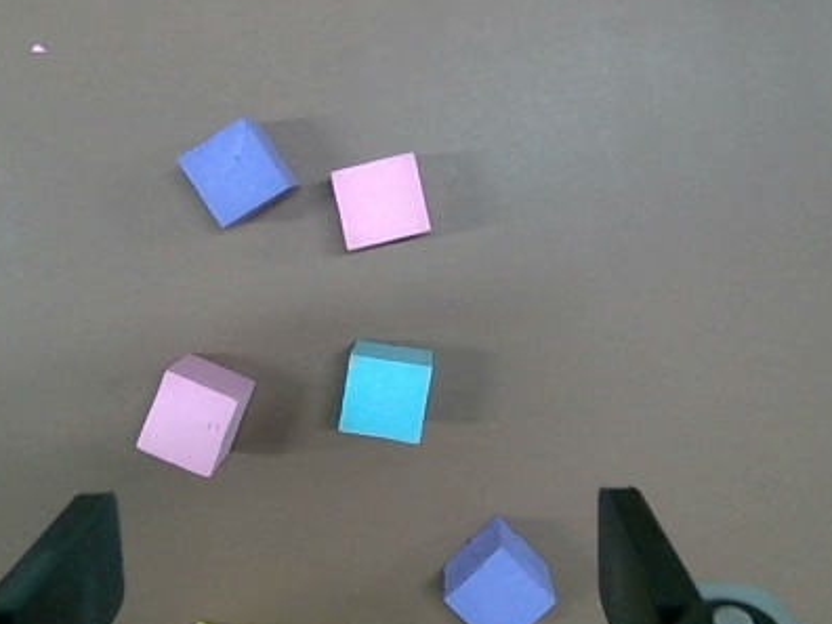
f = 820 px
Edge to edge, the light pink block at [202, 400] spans six centimetres.
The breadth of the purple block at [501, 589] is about seven centimetres.
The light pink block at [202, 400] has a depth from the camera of sixty centimetres.
